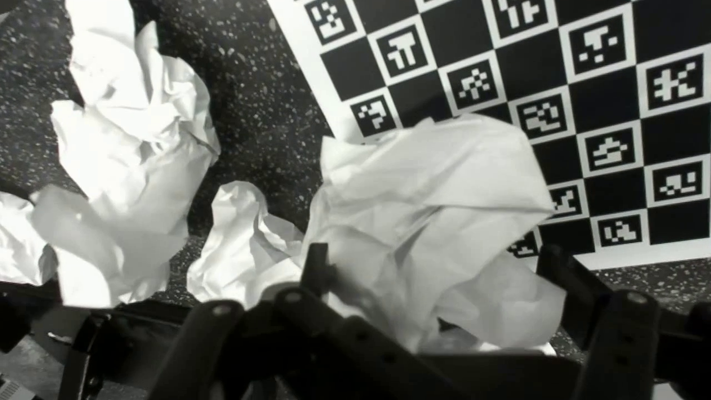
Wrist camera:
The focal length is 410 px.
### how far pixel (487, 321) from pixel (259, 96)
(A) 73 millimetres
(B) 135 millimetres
(B) 135 millimetres

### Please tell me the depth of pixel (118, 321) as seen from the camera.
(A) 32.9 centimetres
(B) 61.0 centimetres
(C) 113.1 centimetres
(A) 32.9 centimetres

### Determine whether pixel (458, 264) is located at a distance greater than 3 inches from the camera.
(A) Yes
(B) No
(A) Yes

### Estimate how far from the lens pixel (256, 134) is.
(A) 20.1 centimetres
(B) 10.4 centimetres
(A) 20.1 centimetres

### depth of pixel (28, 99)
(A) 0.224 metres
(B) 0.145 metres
(A) 0.224 metres

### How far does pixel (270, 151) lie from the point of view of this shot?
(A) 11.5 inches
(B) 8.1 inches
(B) 8.1 inches

